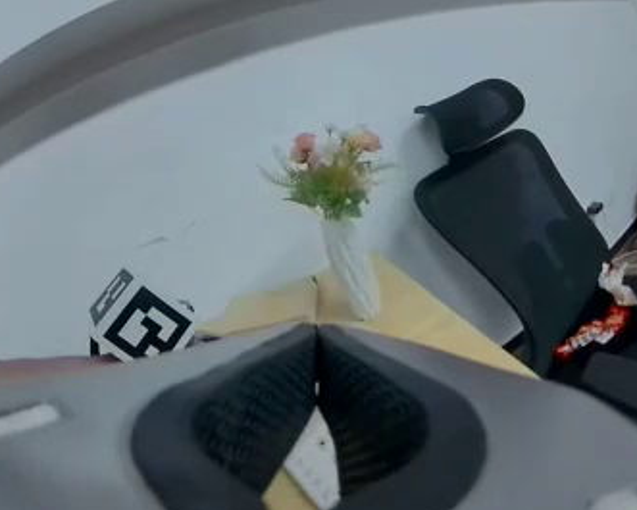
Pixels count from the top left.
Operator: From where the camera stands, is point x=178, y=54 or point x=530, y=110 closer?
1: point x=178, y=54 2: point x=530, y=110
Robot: 1
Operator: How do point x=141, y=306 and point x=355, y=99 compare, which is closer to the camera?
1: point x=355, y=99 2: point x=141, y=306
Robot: 2
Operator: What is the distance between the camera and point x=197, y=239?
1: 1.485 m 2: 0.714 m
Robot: 2
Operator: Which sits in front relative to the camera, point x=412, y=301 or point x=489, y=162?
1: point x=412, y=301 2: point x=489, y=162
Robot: 1
